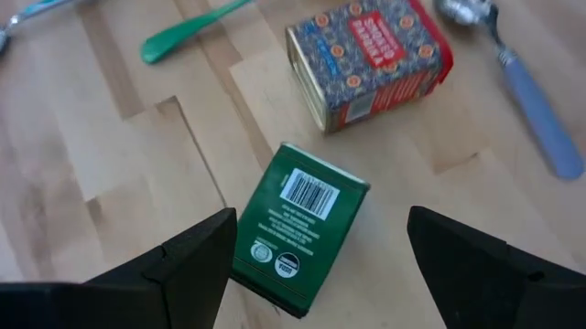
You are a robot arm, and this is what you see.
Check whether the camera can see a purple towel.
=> no
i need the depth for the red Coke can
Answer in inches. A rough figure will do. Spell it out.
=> no red Coke can in view
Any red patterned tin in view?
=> yes
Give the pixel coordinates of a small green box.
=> <298, 229>
